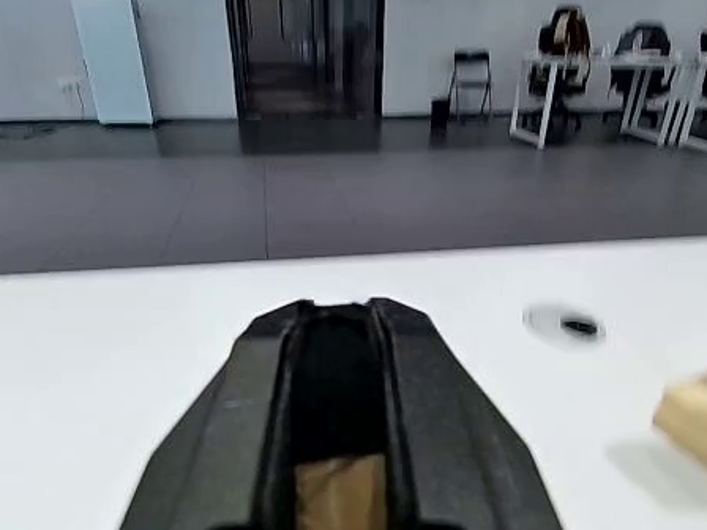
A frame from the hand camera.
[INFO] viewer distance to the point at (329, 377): 2.8 in
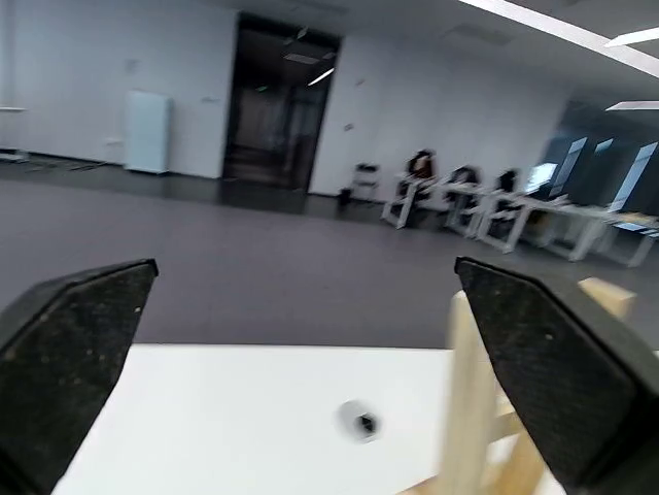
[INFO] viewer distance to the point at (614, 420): 1.8 in
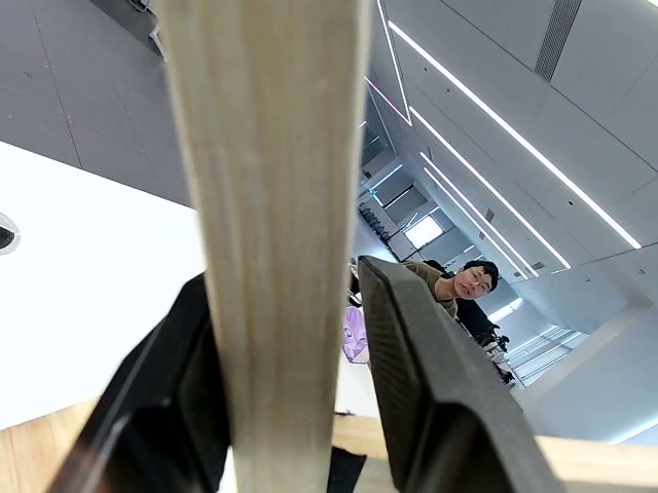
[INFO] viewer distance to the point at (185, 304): 2.6 in
